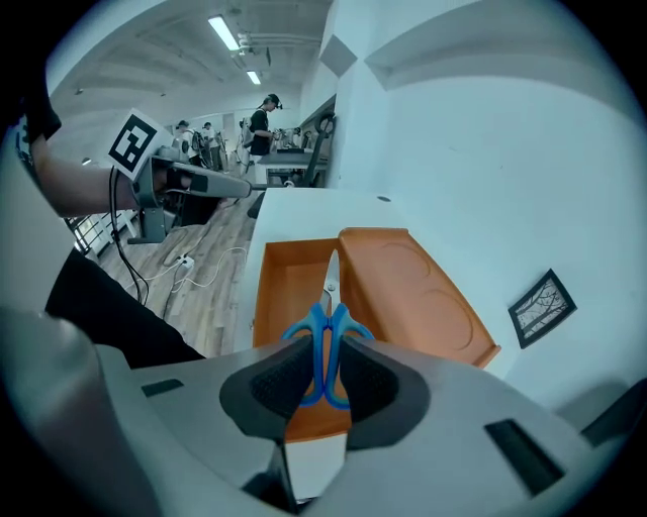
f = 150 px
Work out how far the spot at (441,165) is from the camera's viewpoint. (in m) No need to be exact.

Approximately 0.49 meters

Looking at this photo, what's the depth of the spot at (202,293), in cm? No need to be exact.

Approximately 118 centimeters

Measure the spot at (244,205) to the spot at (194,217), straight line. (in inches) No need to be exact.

Approximately 110 inches

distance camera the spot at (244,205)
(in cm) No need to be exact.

Approximately 248 centimeters

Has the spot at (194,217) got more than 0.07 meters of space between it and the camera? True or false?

True

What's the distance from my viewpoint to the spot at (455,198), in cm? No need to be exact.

Approximately 46 centimeters

